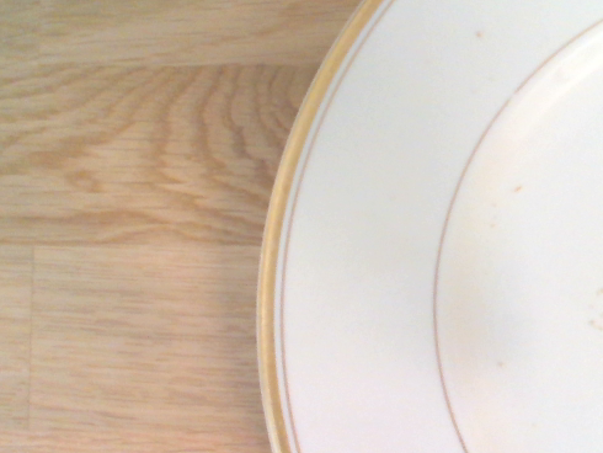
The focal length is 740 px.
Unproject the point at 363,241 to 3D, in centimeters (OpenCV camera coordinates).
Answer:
(1.5, 0.4, 18.5)

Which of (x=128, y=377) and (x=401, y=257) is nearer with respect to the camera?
(x=401, y=257)

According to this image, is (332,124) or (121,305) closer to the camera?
(332,124)

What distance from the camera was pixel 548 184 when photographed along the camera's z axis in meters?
0.19

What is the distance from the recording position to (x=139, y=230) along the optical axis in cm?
21.3

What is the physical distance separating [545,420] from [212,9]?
5.68 inches

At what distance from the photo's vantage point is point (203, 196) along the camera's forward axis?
0.21m

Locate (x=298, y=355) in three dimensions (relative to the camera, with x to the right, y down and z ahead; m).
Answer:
(-0.001, 0.031, 0.183)

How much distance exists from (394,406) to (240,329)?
0.05 metres

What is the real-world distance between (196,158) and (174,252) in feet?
0.09

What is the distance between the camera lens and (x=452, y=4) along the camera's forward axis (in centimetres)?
18.2

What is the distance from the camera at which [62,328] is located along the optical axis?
0.21 m

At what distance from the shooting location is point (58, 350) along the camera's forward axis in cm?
21.4

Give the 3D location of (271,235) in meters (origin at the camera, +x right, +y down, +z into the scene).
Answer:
(-0.007, 0.002, 0.185)

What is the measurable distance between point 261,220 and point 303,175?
30 millimetres

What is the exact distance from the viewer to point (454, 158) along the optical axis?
0.618 ft

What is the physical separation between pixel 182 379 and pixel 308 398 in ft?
0.15

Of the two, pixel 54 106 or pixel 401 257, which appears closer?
pixel 401 257

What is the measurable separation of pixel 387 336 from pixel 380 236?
0.081ft

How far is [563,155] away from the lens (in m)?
0.19

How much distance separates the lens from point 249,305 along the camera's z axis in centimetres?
21.0
